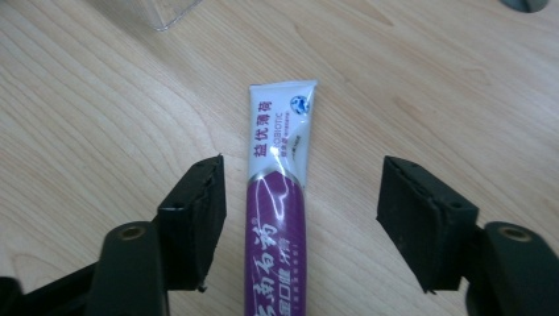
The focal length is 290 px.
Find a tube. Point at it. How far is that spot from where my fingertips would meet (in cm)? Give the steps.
Where the fingertips would meet: pixel (301, 174), depth ≈ 11.2 cm
Tube: pixel (277, 198), depth ≈ 15.8 cm
Ahead = object depth − fingertip depth = 15.8 − 11.2 = 4.6 cm
Right of the fingertips ≈ -1.0 cm
Down from the fingertips ≈ 1.6 cm
Straight-line distance = √(ahead² + right² + down²) = √(4.6² + (-1.0)² + 1.6²) = 5.0 cm
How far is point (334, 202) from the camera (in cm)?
18.0
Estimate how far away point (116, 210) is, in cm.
17.1
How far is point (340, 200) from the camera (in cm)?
18.1
